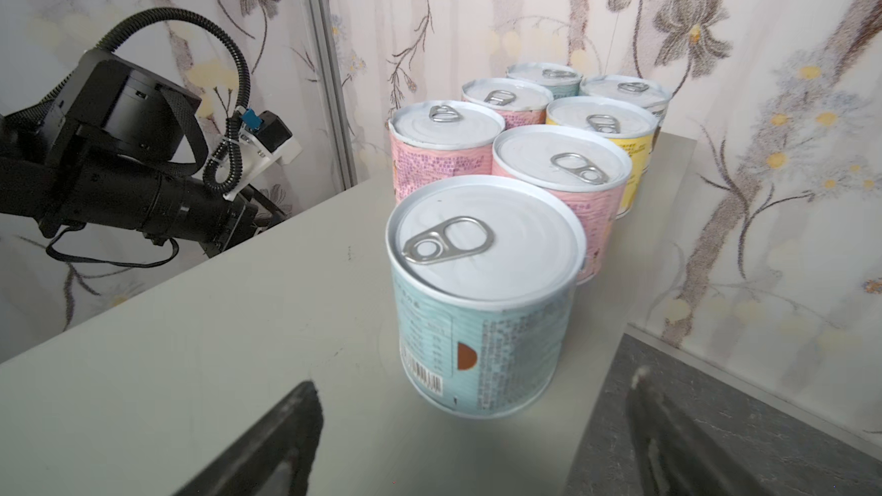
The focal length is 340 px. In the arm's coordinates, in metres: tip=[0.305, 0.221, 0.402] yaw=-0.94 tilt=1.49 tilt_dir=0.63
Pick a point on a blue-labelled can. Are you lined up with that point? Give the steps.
Blue-labelled can: pixel (482, 298)
Spot straight below the gripper: (466, 481)
Offset right in the picture ≈ 0.004 m
Offset up in the picture ≈ 0.022 m
Picture right, in the arm's axes = (cos(yaw), sin(yaw)) = (cos(-0.94), sin(-0.94)) = (0.590, -0.808)
Picture up, in the arm's axes = (-sin(yaw), cos(yaw)) = (0.808, 0.590)
Move = offset right * picture right + offset up * picture up = 0.004 * (0.590, -0.808) + 0.022 * (0.808, 0.590) = (0.020, 0.010) m
Goal = tip + move = (0.305, 0.221) + (0.020, 0.010) = (0.325, 0.231) m
Distance to move = sqrt(0.020^2 + 0.010^2) = 0.022 m
Lined up (within 0.02 m)? 0.022 >= 0.02, so no
